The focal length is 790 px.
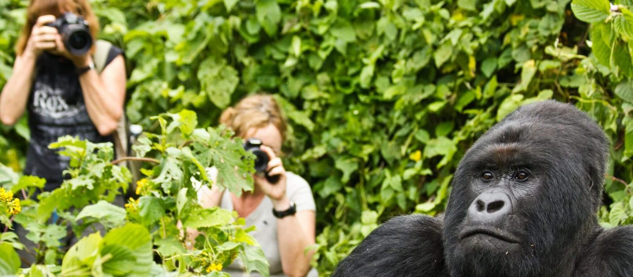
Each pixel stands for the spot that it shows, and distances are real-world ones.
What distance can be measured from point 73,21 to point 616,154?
267cm

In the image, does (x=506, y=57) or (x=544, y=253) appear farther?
(x=506, y=57)

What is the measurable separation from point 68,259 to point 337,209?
10.5ft

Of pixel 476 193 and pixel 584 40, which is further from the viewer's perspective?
pixel 584 40

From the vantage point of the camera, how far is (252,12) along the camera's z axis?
5211mm

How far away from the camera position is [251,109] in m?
3.97

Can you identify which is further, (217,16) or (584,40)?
(217,16)

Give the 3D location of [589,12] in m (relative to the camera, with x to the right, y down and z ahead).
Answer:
(0.97, -0.45, 2.79)

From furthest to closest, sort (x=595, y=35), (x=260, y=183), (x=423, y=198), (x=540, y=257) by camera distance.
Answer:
(x=423, y=198)
(x=260, y=183)
(x=595, y=35)
(x=540, y=257)

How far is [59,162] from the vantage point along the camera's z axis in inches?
158

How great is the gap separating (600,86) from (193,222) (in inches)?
78.4

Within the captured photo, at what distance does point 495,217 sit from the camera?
2.25 m

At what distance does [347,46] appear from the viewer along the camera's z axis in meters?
4.84

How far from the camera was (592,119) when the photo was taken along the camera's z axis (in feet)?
8.62

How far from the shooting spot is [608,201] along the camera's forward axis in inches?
149

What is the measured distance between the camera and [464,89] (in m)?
4.30

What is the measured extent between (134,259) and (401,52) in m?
3.10

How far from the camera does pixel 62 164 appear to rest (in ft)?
13.1

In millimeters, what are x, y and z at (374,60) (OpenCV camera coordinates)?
(331, -450, 4543)

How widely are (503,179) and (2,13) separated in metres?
4.77

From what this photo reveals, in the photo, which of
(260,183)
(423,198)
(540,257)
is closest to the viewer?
(540,257)

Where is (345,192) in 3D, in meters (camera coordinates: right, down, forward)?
(0.18, 0.33, 4.86)

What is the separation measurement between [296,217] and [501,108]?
1103mm
